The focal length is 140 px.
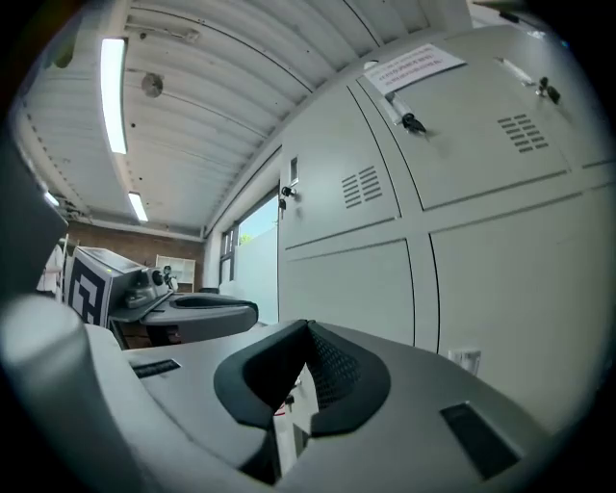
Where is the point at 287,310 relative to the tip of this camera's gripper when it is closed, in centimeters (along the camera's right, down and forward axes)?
(-3.7, 8.9, 19.8)

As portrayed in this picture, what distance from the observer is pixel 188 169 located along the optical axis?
1631 mm

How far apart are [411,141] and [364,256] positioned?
196mm

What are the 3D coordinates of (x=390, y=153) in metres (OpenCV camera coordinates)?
(0.131, -0.147, 0.190)

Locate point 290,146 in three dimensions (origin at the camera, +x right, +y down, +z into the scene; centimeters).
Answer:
(-5.4, -31.5, 40.7)

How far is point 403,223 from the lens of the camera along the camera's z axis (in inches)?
6.74

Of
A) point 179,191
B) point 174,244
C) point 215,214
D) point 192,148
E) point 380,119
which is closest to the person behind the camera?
point 380,119

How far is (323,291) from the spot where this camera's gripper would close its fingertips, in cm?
14.6

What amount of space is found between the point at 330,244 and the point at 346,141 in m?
0.215

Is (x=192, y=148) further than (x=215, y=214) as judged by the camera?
No

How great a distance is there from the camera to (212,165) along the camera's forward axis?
1666 millimetres

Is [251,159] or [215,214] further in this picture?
[215,214]

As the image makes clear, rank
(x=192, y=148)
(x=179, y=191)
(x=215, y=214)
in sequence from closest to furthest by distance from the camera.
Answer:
(x=192, y=148), (x=179, y=191), (x=215, y=214)

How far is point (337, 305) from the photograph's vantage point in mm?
223

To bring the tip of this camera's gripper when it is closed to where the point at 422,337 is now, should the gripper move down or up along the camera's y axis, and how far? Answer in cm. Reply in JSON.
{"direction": "down", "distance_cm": 5.7}

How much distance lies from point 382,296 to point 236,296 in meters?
1.345

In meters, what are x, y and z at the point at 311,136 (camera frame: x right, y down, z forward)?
(0.011, -0.297, 0.339)

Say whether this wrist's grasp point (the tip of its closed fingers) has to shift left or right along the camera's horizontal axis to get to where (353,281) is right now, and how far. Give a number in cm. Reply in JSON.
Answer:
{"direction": "right", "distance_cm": 7.7}

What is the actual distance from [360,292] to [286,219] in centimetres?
24.3

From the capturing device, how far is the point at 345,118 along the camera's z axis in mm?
263

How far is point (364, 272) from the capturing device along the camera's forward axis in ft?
0.659

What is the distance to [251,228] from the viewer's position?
2.342 m

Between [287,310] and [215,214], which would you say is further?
[215,214]

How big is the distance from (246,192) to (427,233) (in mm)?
2175

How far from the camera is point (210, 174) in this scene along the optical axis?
1.837 metres

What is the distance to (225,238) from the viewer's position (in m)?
3.427

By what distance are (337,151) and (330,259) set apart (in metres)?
0.221
